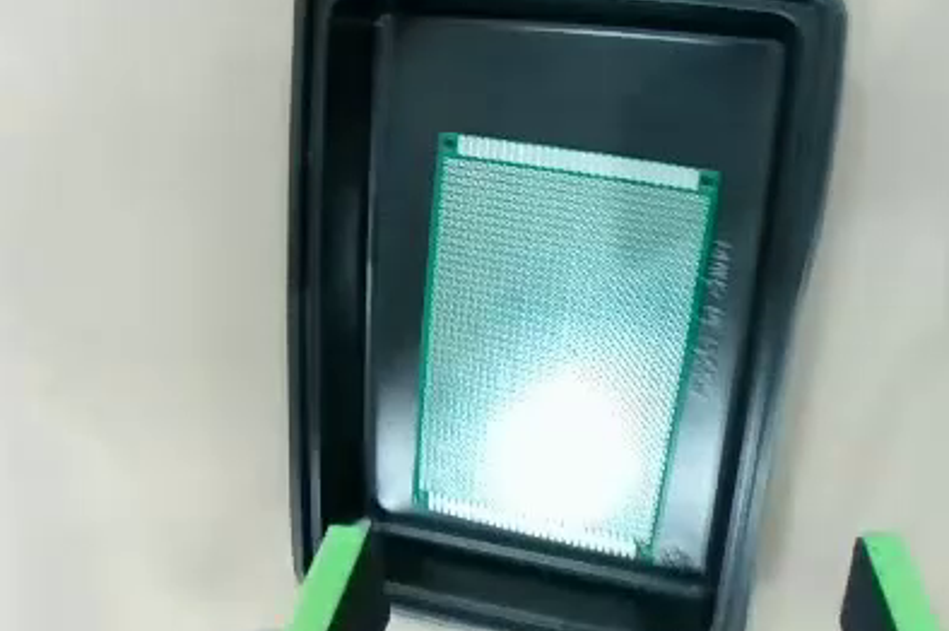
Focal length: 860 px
* **the BCB z distance from camera (mm):** 249
* **width across the BCB (mm):** 81
* **the BCB @ x=567, y=345 / the tray @ x=326, y=263 distance (mm):** 73
